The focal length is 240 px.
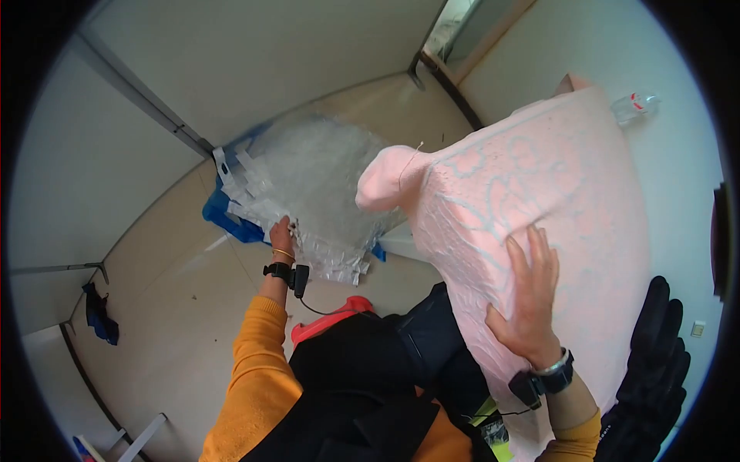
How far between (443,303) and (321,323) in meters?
0.448

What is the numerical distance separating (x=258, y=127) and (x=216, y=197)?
0.341 meters

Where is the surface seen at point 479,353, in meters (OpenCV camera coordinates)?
(0.215, 0.215, 0.384)

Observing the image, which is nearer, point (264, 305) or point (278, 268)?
point (264, 305)

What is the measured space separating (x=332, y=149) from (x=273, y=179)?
0.248 m

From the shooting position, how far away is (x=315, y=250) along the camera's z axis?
2.696ft

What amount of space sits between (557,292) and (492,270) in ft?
0.499

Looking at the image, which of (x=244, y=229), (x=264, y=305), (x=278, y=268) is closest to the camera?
(x=264, y=305)

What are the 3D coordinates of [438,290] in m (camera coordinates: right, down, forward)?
(0.177, 0.122, 0.573)

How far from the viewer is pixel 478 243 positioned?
0.234 metres

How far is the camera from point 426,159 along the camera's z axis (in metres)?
0.233

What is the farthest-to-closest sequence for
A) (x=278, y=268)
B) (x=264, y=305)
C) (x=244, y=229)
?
(x=244, y=229), (x=278, y=268), (x=264, y=305)

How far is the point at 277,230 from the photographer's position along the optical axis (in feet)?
1.654

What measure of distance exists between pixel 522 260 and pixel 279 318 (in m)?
0.399

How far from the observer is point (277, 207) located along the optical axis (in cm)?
55.4

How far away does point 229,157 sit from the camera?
802 mm

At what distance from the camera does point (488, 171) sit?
0.238 metres

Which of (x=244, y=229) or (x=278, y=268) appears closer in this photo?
(x=278, y=268)

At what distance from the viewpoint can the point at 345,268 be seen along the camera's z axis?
34.17 inches

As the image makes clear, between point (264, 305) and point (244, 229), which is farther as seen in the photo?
point (244, 229)

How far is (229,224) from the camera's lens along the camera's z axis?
822mm

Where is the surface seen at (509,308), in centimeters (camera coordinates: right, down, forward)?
(17.0, 8.1, 24.2)

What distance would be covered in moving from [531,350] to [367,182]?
313 millimetres
